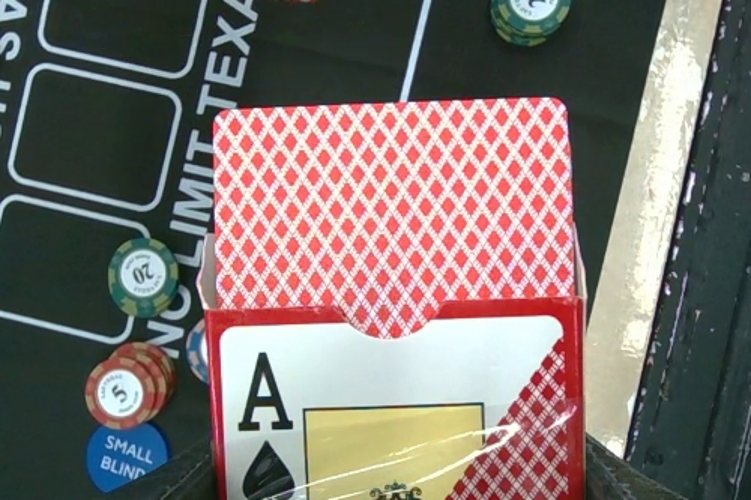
Operator: width of the green chip at 141,268? In meters, please.
Robot: 0.040
Operator: What's the distance to the blue button from the camera position? In meters, please.
Robot: 0.368
Operator: Work out how far the green chip at 141,268 is from the camera's viewpoint. In meters, please.
Robot: 0.358
